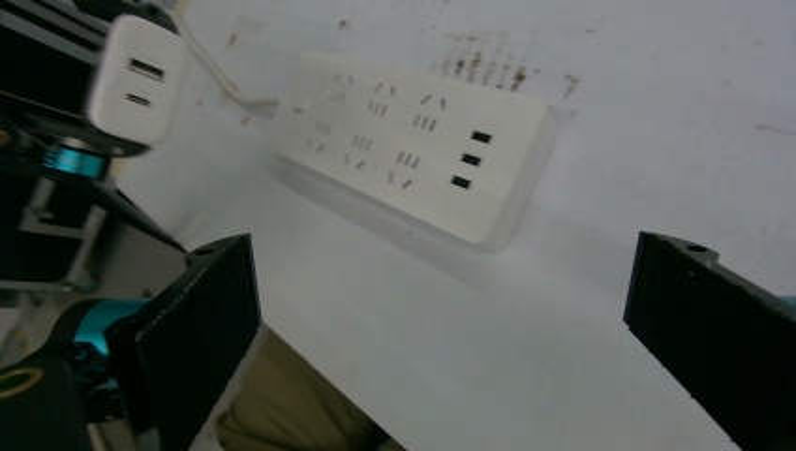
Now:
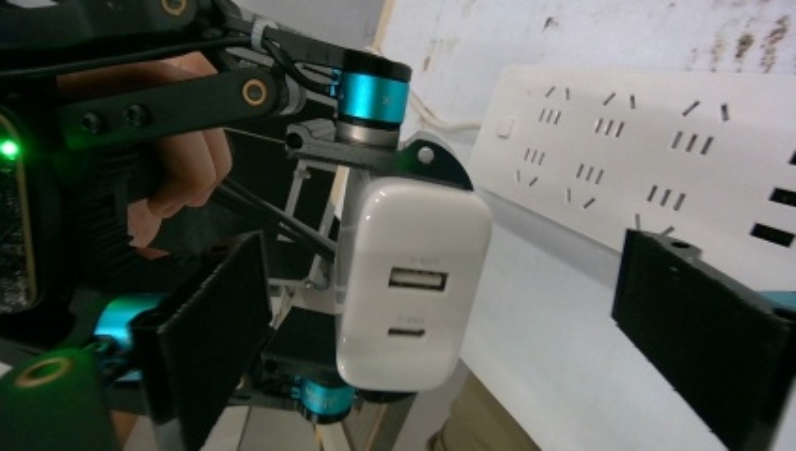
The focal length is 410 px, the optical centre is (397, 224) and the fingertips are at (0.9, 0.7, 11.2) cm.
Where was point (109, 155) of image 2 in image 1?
out of view
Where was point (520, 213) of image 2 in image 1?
[308, 175]
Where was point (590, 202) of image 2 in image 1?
[361, 163]
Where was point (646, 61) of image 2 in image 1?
[405, 65]
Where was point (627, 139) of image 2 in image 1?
[388, 118]
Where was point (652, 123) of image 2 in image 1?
[403, 107]
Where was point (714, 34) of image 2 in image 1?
[445, 56]
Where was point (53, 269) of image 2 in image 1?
out of view
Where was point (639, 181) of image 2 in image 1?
[393, 148]
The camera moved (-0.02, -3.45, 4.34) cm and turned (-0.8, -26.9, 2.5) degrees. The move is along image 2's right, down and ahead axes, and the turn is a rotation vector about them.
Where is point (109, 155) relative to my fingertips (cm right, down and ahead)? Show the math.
In image 1: out of view, so can't triangulate
Depth by eye ≈ 8.3 cm
Right of the camera = (x − centre x) × depth / focal length = (109 − 397) × 8.3 / 410 = -5.8 cm
Down from the camera = (y − centre y) × depth / focal length = (155 − 224) × 8.3 / 410 = -1.4 cm
From the fingertips = (right, down, depth) − fingertips = (-5.8, -1.4, 8.3) − (0.9, 0.7, 11.2) = (-6.7, -2.1, -2.9) cm
Would the fingertips close on that exact spot? no
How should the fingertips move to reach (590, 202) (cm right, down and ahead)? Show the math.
In image 1: (361, 163)
Lens distortion: small
With the camera's turn undone = (361, 163) rotated by (0.8, 26.9, -2.5) degrees = (559, 150)
Shift in y = 150 − 202 = -52 px
Pixels from centre = 150 − 224 = -74 px
Depth = (focal length × move down − pixels from centre × move ahead) / shift = (410 × (-3.45) − (-74) × 4.34) / (-52) = (-1414.5 − (-321.16)) / (-52) = -1093.34 / (-52) = 21.0 cm
Right of the camera = (x − centre x) × depth / focal length = (590 − 397) × 21.0 / 410 = 9.9 cm
Down from the camera = (y − centre y) × depth / focal length = (202 − 224) × 21.0 / 410 = -1.1 cm
From the fingertips = (right, down, depth) − fingertips = (9.9, -1.1, 21.0) − (0.9, 0.7, 11.2) = (9.0, -1.8, 9.8) cm
Would the fingertips close on that exact spot? no
